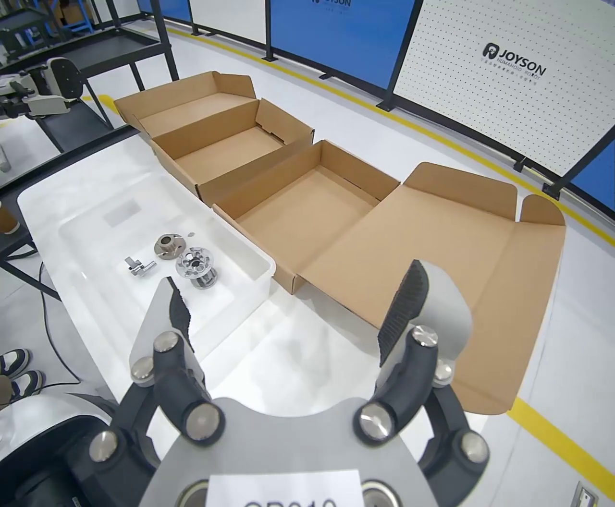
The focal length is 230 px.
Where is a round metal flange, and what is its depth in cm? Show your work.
Position in the image: (169, 247)
Edge pixels: (153, 246), (185, 246)
Apparent size = 185 - 153 = 32 px
Real size ~ 5.6 cm
Depth = focal length * real size / apparent size = 230 * 5.6 / 32 = 40.2 cm
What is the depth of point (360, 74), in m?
1.645
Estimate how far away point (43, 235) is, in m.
0.440
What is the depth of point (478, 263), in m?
0.311
